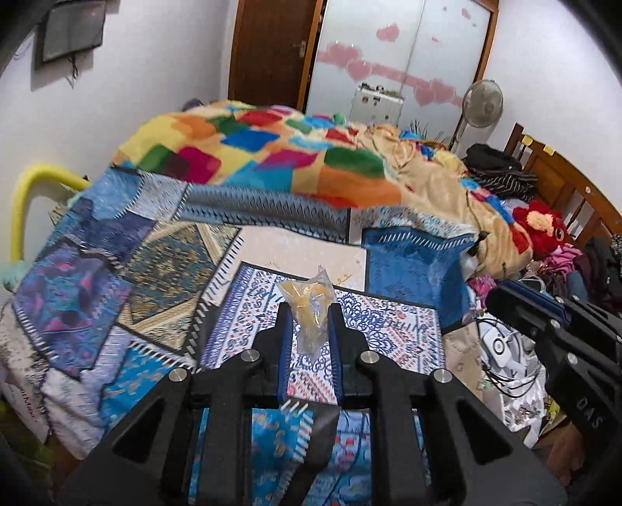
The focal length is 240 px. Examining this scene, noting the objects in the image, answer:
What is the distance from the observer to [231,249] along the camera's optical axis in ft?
1.199

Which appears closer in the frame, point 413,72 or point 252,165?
point 252,165

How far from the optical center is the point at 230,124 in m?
0.692

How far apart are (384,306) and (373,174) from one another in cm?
31.5

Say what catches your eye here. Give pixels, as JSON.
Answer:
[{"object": "clear yellowish wrapper", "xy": [309, 311]}]

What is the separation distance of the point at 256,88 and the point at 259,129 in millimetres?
2096

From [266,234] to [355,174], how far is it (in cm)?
24.2

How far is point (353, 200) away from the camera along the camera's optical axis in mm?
475

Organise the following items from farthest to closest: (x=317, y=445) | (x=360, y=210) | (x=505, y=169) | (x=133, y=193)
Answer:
(x=505, y=169)
(x=133, y=193)
(x=360, y=210)
(x=317, y=445)

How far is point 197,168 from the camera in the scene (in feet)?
1.753

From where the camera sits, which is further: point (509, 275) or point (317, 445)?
point (509, 275)

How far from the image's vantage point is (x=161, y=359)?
22.8 cm

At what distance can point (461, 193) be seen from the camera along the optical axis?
1.996 feet

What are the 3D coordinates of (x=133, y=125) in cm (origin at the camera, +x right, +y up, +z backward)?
(-114.1, 81.0, -106.2)

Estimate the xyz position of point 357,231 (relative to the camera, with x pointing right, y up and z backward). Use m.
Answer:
(0.095, 0.040, -0.482)

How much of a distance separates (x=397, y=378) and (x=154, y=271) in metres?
0.372

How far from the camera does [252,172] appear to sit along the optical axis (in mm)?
507

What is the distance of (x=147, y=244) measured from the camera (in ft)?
1.158
